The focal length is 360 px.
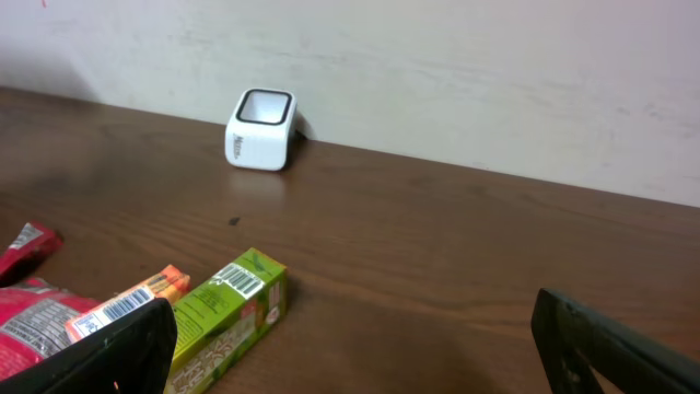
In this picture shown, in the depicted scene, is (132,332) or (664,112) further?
(664,112)

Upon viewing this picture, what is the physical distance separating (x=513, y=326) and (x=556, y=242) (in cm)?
17.0

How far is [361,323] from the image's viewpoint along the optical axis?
299 millimetres

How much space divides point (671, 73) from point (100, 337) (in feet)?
2.131

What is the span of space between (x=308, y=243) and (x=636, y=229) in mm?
446

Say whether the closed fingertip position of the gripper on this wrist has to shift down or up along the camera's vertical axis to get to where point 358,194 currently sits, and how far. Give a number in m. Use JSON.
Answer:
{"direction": "up", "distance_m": 0.037}

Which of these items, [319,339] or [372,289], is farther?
[372,289]

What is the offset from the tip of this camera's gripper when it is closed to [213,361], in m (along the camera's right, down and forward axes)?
(-0.086, 0.073, 0.134)

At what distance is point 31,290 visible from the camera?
0.806 feet

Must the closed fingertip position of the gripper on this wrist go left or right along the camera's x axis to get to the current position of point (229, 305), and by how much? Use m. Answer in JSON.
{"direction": "left", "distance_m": 0.076}

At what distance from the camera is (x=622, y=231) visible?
470mm

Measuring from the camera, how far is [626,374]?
65mm

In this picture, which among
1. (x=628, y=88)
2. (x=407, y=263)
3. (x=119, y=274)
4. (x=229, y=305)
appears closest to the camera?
(x=229, y=305)

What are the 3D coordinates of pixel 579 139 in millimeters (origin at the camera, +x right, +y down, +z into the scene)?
(350, -84, 530)

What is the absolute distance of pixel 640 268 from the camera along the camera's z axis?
1.323 ft

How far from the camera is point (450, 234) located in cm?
42.4

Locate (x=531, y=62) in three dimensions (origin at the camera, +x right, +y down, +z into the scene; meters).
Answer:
(0.256, -0.184, 0.490)

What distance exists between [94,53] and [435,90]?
0.588m

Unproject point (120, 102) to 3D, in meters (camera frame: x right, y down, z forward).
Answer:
(-0.420, -0.173, 0.655)

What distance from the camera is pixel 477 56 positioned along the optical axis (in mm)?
499

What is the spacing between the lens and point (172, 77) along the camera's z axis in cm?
61.0

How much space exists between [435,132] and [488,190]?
12.2cm

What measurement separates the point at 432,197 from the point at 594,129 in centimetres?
26.6

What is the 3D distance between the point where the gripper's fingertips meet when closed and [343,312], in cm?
22.2

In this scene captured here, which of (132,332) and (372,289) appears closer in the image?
(132,332)

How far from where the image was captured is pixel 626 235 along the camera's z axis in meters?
0.460

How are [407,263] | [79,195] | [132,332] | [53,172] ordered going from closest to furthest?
[132,332] → [407,263] → [79,195] → [53,172]
